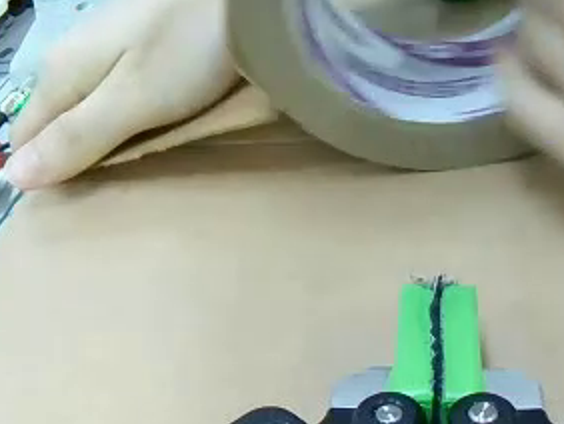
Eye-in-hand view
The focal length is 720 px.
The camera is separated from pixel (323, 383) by 16.8 centimeters.
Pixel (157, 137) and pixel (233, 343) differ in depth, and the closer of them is pixel (233, 343).
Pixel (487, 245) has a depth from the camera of 18.4 centimeters.
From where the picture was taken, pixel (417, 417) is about 10.8 centimeters away.
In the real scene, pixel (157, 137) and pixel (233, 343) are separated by 9.1 centimeters, point to point.
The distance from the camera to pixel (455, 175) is 20.9 centimeters.
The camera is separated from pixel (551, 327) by 16.0 centimeters.
